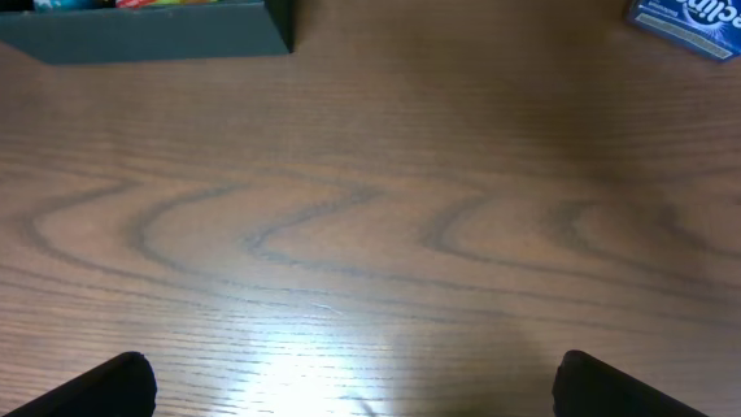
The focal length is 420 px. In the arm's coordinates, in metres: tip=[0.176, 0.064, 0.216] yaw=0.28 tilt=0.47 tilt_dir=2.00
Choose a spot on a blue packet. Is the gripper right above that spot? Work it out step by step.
Blue packet: pixel (710, 24)
Spot straight below the gripper: (371, 286)
Offset right in the image ≈ 0.230 m
Offset up in the image ≈ 0.181 m
Image right, in the arm's axes = (cos(yaw), sin(yaw)) = (cos(0.28), sin(0.28)) = (0.961, 0.276)
Image up, in the arm's axes = (-sin(yaw), cos(yaw)) = (-0.276, 0.961)
Move = offset right * image right + offset up * image up = 0.230 * (0.961, 0.276) + 0.181 * (-0.276, 0.961) = (0.171, 0.237) m
New position = tip + move = (0.176, 0.064) + (0.171, 0.237) = (0.347, 0.301) m
Length of the move = sqrt(0.171^2 + 0.237^2) = 0.292 m
Lined up (within 0.02 m)? 0.292 >= 0.02, so no
